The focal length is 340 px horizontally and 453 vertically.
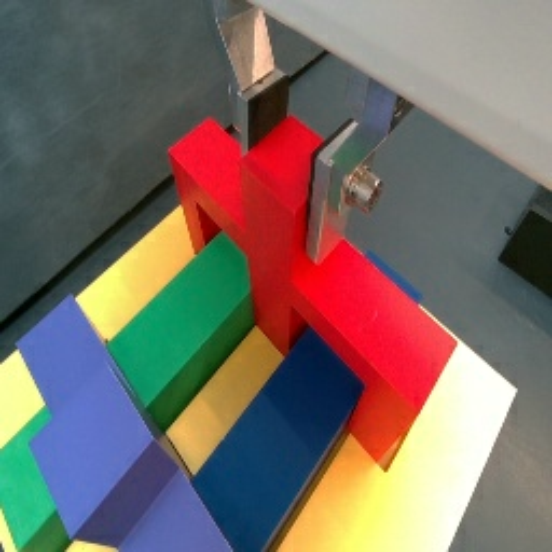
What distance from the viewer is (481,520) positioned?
0.208 metres

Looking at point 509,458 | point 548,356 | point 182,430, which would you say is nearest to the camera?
point 182,430

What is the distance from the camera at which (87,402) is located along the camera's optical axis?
0.379ft

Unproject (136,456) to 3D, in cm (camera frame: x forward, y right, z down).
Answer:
(10.8, -4.3, 4.3)

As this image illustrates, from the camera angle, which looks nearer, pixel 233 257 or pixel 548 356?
pixel 233 257

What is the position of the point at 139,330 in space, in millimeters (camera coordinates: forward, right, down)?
(180, -70, 21)

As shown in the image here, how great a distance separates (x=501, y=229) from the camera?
310 mm

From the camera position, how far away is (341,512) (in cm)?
16.5

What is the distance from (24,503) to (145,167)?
24.1 cm

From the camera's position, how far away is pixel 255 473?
0.480 ft

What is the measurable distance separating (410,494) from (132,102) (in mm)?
326

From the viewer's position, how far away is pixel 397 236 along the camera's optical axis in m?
0.310

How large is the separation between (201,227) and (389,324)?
122 mm

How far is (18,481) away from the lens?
14.9 cm

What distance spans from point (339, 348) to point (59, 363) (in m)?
0.129

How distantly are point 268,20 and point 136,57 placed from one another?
159mm

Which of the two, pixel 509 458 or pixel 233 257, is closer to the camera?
pixel 233 257

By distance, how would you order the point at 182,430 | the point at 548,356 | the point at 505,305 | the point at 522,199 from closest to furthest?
the point at 182,430, the point at 548,356, the point at 505,305, the point at 522,199

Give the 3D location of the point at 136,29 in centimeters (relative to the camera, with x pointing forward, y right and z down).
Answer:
(31.9, -12.6, -17.8)

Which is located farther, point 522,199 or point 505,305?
point 522,199

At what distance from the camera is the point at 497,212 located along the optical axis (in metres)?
0.320

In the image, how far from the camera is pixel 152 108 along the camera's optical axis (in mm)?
329

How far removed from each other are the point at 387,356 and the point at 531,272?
0.748 ft
